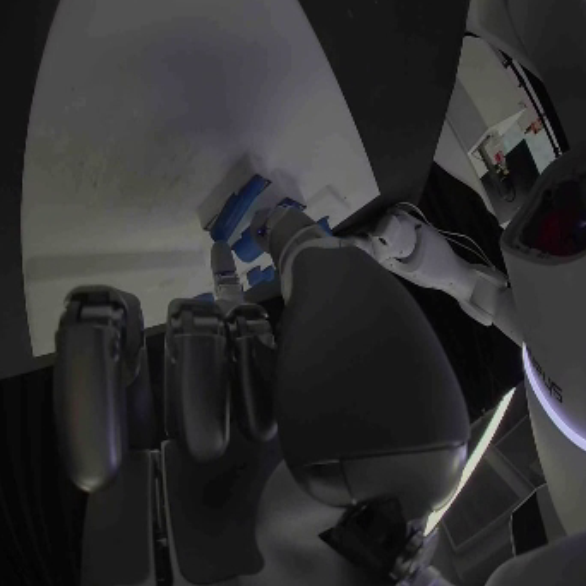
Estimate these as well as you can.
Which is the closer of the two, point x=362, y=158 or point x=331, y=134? Point x=331, y=134.
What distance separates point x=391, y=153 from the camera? 0.226 metres.
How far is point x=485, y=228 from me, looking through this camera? 1.039 metres.
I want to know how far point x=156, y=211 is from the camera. 0.126 metres.
